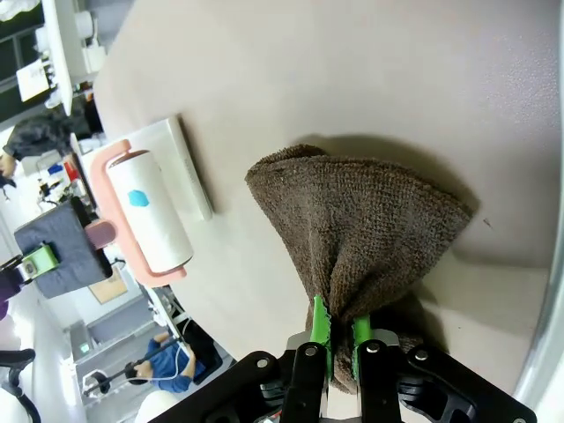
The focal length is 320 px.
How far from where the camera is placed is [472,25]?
77mm

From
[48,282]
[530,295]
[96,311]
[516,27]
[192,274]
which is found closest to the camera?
[516,27]

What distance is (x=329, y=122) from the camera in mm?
148

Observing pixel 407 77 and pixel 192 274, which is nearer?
pixel 407 77

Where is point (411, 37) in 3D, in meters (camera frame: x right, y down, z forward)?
(0.049, -0.067, 0.096)

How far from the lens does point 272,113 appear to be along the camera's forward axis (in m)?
0.177

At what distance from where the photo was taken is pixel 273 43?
15.0cm

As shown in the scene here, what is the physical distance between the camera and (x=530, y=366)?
0.346ft

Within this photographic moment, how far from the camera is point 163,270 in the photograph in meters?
0.270

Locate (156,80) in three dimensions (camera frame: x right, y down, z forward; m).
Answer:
(-0.121, -0.141, 0.287)

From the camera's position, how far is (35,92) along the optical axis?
10.193ft

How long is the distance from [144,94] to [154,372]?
7.950ft

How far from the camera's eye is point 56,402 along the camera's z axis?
2723 mm

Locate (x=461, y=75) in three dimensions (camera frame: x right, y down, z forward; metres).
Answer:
(0.063, -0.050, 0.089)

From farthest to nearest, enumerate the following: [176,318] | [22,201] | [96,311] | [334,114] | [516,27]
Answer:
1. [96,311]
2. [22,201]
3. [176,318]
4. [334,114]
5. [516,27]

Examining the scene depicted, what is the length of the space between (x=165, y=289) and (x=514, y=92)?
7.457 ft

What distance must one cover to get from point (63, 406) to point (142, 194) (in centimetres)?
421.8

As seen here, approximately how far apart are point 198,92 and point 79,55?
1.407 m

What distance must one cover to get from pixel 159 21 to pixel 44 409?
3.869 meters

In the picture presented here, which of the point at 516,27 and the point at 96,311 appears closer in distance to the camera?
the point at 516,27

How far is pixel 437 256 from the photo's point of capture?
11.2 cm

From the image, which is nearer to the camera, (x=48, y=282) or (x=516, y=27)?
(x=516, y=27)

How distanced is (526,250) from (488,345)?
0.057m
